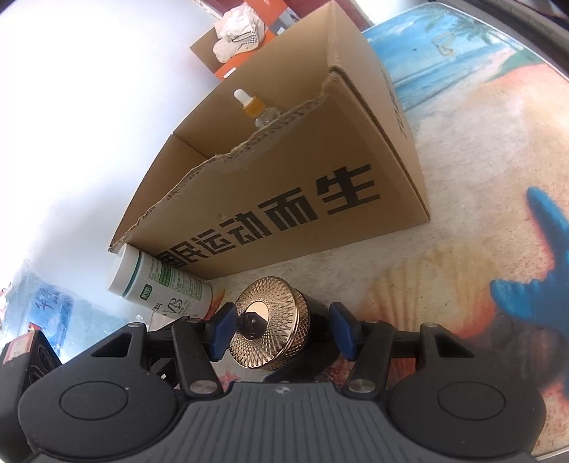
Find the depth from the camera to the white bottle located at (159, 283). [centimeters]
22.8 cm.
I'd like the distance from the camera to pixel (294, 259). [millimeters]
217 mm.
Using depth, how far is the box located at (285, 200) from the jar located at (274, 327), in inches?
2.7 in.
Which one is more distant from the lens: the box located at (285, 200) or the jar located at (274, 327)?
The box.
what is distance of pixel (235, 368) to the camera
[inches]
7.9 in.
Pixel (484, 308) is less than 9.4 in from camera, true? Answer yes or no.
Yes.
